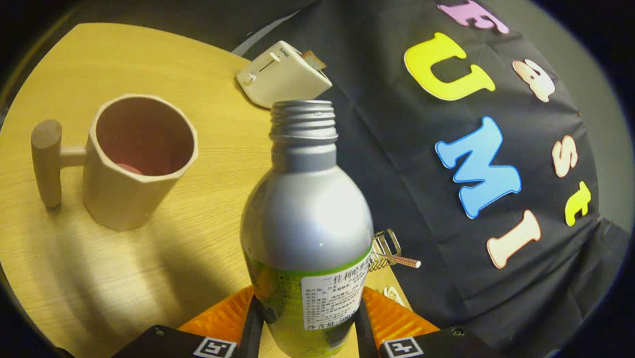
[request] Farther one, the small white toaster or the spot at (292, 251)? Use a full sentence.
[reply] As for the small white toaster and the spot at (292, 251), the farther away is the small white toaster.
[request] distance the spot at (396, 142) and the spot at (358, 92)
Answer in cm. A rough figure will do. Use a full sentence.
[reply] The distance of the spot at (396, 142) from the spot at (358, 92) is about 25 cm.
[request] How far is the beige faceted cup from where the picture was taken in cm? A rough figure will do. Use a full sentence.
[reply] Looking through the camera, the beige faceted cup is about 19 cm away.
